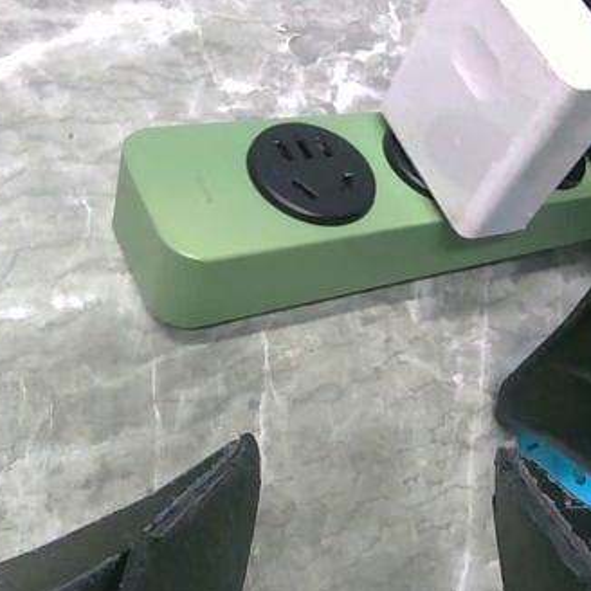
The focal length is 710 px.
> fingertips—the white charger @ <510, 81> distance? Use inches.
3.8 in away.
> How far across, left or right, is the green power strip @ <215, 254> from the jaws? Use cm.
Probably 4.0 cm to the left.
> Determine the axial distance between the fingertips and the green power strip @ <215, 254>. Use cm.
Approximately 4.9 cm.
